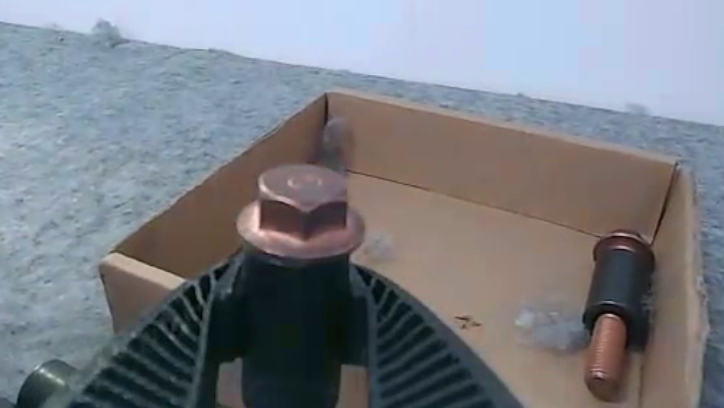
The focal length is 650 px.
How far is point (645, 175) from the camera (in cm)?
25.4
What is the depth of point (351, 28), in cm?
44.5
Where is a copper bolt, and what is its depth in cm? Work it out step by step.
Location: (604, 371)
Edges: (601, 399), (611, 314)
Apparent size = √((611 − 601)² + (399 − 314)²) = 86 px
True size ≈ 2.7 cm
Distance = focal length × true size / apparent size = 650 × 2.7 / 86 = 20.4 cm
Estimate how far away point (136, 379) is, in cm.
9.2
